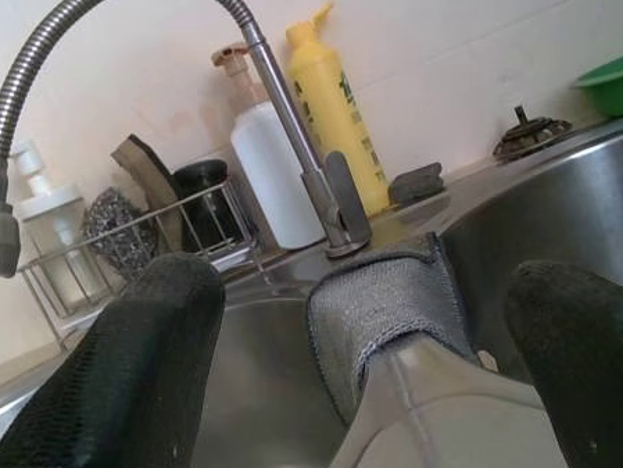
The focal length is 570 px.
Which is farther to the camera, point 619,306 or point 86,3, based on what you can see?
point 86,3

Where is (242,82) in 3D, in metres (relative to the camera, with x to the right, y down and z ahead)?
(-0.061, -0.134, 0.498)

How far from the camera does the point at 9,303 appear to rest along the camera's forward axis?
577 millimetres

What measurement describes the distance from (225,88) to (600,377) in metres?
0.510

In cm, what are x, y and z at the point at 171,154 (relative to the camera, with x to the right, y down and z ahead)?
(-13.7, -7.7, 55.4)

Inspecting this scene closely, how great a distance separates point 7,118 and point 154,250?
199 mm

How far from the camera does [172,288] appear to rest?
0.085 metres

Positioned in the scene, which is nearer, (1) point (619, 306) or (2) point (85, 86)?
(1) point (619, 306)

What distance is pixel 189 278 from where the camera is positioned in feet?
0.297

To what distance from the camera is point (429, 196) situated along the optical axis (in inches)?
20.51

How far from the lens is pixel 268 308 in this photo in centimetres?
44.5

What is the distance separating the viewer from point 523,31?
0.545m

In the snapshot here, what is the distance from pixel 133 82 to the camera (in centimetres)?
53.9

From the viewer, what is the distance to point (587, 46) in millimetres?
549

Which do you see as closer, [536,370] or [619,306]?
[619,306]

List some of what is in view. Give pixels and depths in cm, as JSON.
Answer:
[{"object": "cloth", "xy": [379, 310], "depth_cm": 31.6}]

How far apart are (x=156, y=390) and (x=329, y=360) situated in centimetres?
30.8

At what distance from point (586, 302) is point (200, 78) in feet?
1.677
